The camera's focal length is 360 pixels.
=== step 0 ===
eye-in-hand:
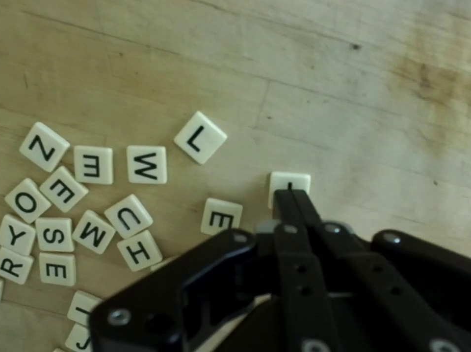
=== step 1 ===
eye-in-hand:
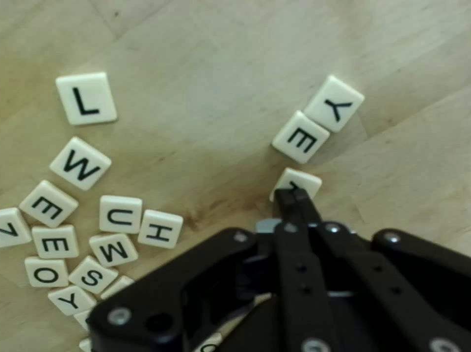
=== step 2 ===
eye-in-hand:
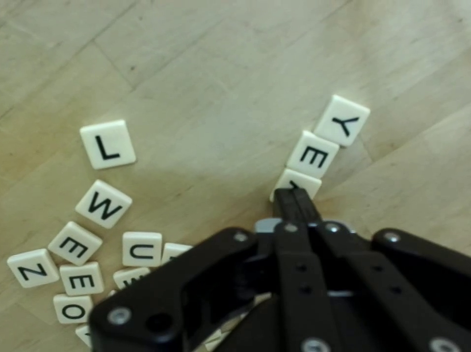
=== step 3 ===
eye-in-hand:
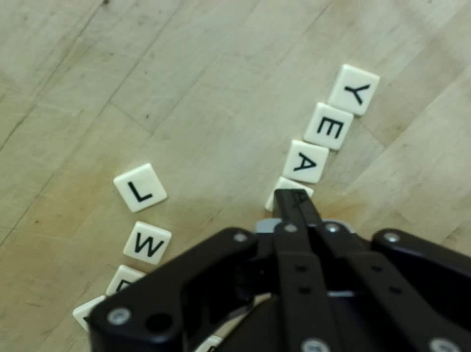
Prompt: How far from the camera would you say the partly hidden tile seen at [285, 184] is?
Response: Somewhere near 7.1 inches.

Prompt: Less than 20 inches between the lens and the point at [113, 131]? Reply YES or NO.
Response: YES.

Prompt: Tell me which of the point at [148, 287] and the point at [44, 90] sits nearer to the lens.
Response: That's the point at [148, 287].

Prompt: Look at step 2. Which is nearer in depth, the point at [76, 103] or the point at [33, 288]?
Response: It looks like the point at [76, 103] is nearer.

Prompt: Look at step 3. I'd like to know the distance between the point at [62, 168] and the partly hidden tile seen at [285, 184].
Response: Roughly 4.2 inches in a straight line.

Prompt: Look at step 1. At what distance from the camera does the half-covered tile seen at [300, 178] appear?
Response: I'd say 6.7 inches.

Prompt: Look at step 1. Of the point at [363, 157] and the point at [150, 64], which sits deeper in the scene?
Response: The point at [363, 157] is further away.

